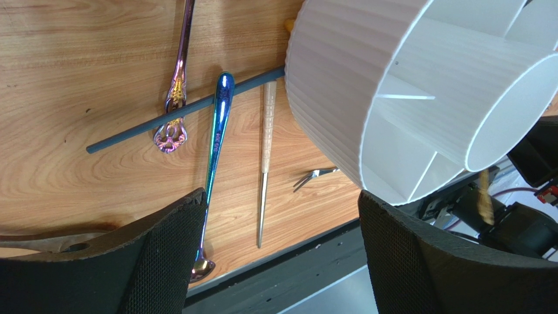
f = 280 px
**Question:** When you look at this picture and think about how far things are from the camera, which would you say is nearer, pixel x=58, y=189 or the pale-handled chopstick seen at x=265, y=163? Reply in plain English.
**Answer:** Closer: pixel x=58, y=189

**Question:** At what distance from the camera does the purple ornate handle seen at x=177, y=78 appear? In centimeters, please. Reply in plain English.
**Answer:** Around 15.9 cm.

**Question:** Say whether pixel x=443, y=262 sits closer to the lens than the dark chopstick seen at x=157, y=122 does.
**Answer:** yes

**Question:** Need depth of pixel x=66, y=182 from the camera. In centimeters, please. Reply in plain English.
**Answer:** Looks like 16.8 cm.

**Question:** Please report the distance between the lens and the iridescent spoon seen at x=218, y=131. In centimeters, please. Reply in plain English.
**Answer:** I'd say 18.4 cm.

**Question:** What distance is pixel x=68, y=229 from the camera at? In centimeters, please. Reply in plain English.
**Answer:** It's roughly 18.6 cm from the lens.

